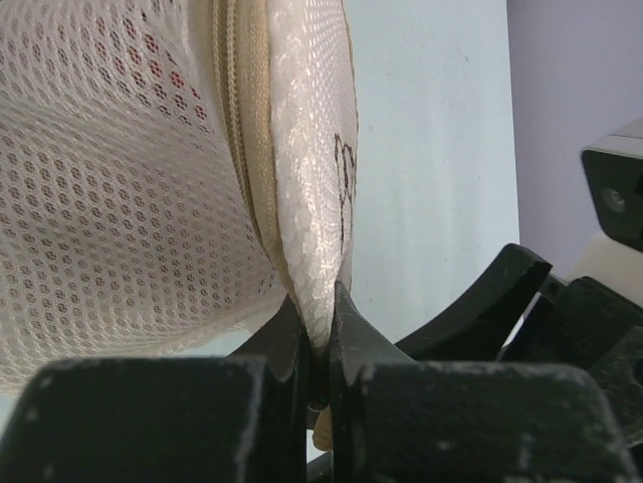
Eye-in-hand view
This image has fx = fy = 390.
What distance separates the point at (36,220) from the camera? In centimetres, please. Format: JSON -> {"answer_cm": 17.8}
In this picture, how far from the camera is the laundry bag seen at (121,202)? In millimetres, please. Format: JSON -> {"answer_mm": 189}
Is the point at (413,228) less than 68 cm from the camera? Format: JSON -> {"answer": true}
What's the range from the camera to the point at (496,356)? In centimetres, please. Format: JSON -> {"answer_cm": 18.3}
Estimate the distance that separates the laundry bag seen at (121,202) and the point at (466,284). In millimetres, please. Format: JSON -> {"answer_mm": 509}
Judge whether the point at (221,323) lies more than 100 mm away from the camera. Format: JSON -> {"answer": true}
